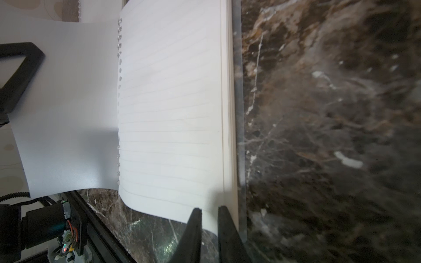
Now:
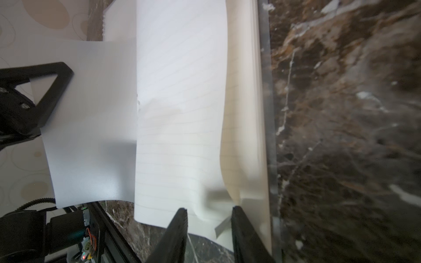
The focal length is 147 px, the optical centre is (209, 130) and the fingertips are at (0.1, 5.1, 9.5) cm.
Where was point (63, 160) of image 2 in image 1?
[36, 148]
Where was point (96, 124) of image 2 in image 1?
[72, 111]
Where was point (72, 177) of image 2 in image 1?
[47, 167]
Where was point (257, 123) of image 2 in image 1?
[229, 104]
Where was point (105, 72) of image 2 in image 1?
[80, 56]
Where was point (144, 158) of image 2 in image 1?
[129, 146]
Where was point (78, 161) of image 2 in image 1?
[53, 149]
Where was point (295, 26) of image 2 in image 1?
[264, 10]
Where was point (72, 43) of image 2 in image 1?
[41, 22]
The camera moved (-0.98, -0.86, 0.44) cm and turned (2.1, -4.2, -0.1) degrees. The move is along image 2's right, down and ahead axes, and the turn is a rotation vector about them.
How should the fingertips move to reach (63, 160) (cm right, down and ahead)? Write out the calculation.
Same point in image 1: (36, 148)
Lens distortion: small
Without the rotation = (36, 148) rotated by (-2.1, 4.2, 0.1) degrees = (59, 152)
Disparity in y = 152 - 160 = -8 px, too small to triangulate
Estimated depth ~ 18.4 cm
Right of the camera ~ -18.3 cm
Down from the camera ~ 3.5 cm
From the fingertips = (right, down, depth) - fingertips = (-18.3, 3.5, 18.4) - (0.1, 5.1, 9.5) = (-18.4, -1.6, 8.9) cm
If I closed now, would that point be between the fingertips? no
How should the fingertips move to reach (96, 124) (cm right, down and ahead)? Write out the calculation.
Same point in image 1: (72, 111)
Lens distortion: small
Without the rotation = (72, 111) rotated by (-2.1, 4.2, 0.1) degrees = (91, 117)
Disparity in y = 117 - 124 = -7 px, too small to triangulate
Estimated depth ~ 19.7 cm
Right of the camera = (x - centre x) * depth / focal length = (96 - 209) * 19.7 / 147 = -15.1 cm
Down from the camera = (y - centre y) * depth / focal length = (124 - 130) * 19.7 / 147 = -0.8 cm
From the fingertips = (right, down, depth) - fingertips = (-15.1, -0.8, 19.7) - (0.1, 5.1, 9.5) = (-15.2, -5.9, 10.2) cm
If I closed now, would that point be between the fingertips? no
